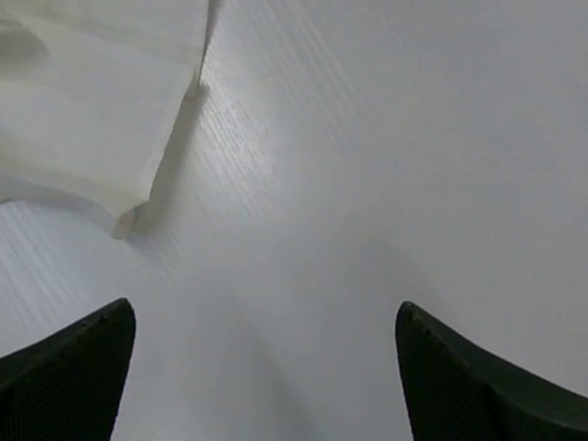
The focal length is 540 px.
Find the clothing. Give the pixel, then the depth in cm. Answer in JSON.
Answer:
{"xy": [41, 71], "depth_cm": 29.6}

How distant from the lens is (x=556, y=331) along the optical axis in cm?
30.1

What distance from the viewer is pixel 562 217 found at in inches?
11.83

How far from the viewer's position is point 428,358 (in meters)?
0.115

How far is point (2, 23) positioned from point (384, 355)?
260 mm

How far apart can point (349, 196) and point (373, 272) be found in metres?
0.045

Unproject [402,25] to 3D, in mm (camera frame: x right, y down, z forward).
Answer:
(59, -107, 299)

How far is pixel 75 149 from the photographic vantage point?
0.966 ft

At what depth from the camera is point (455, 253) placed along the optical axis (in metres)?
0.300

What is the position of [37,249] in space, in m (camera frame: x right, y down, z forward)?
(-0.145, 0.017, 0.297)

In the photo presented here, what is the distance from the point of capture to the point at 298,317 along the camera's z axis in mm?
299

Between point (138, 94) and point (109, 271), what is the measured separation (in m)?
0.099

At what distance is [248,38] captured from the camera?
298mm

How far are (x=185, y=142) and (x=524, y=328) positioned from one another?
0.713 feet

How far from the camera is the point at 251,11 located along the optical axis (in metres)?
0.298
